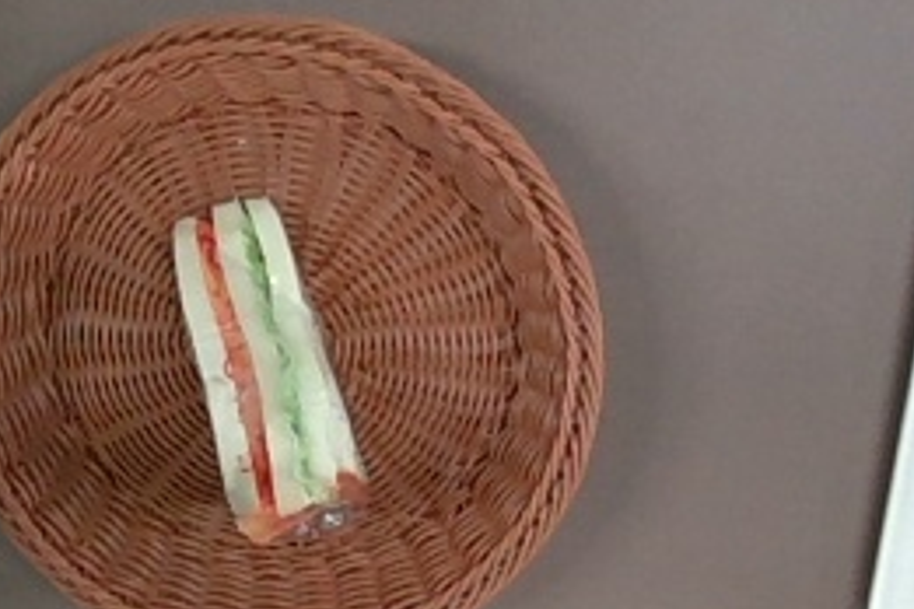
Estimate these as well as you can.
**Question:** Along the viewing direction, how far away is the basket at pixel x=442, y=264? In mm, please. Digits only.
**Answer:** 617

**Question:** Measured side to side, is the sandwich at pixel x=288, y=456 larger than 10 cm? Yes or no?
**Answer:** No.

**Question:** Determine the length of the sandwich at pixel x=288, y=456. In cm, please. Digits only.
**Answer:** 14.7

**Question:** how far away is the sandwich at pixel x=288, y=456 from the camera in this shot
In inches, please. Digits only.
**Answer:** 21.1

